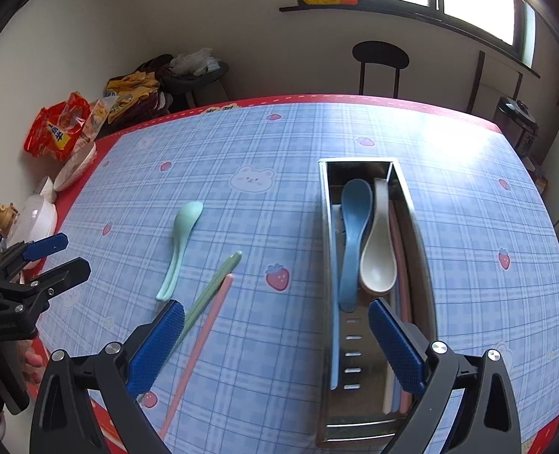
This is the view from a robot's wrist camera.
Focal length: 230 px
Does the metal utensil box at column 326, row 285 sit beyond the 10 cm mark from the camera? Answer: Yep.
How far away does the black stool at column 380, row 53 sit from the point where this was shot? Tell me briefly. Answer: 67.5 cm from the camera.
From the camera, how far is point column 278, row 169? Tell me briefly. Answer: 31.9 cm.
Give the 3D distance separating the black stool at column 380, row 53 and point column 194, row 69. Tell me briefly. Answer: Approximately 80.4 cm.
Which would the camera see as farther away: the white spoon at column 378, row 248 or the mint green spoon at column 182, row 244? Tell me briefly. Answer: The mint green spoon is further away.
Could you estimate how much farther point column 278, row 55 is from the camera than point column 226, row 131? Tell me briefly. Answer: Point column 278, row 55 sits 49.8 cm further back.
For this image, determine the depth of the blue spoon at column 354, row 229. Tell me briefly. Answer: Around 23.0 cm.
